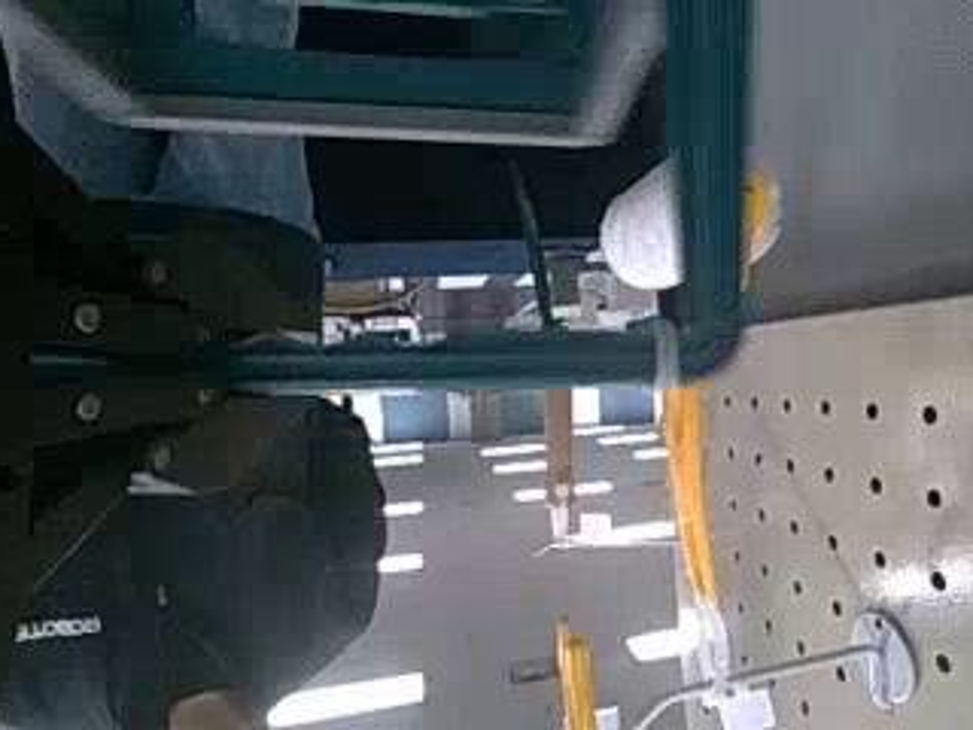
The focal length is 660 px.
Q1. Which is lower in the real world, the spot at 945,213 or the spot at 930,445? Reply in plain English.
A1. The spot at 945,213 is lower.

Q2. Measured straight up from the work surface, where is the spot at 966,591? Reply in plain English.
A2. It's 2.3 cm up.

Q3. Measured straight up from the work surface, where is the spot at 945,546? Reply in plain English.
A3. Its height is 2.4 cm.

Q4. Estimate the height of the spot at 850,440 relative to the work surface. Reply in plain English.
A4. It's 2.7 cm up.

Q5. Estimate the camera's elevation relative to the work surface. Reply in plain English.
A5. The camera is at 19.9 cm.

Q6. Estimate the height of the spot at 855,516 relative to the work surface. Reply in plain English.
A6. Its height is 2.5 cm.

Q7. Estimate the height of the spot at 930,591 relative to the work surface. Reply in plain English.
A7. It's 2.3 cm up.

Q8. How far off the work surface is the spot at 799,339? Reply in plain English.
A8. Its height is 3.0 cm.

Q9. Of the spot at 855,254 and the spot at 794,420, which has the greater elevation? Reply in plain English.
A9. It's the spot at 794,420.

